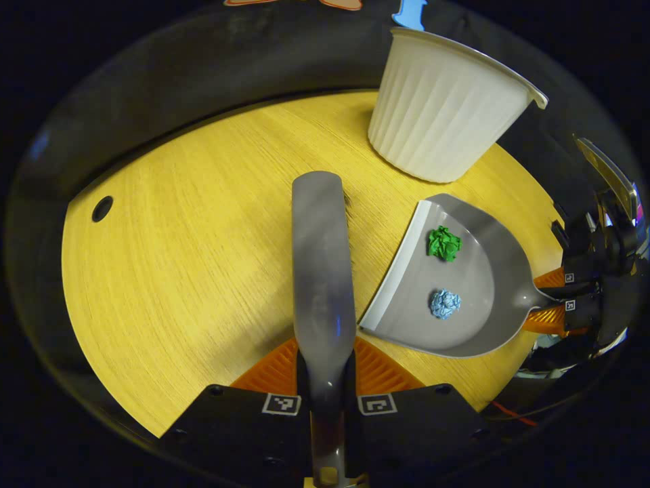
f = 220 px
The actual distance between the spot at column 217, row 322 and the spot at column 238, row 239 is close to 10 centimeters.
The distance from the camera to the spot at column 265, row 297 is 19 centimeters.
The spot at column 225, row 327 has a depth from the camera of 17 centimeters.
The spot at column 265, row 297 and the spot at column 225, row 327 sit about 5 centimeters from each other.
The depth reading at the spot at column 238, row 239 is 21 centimeters.
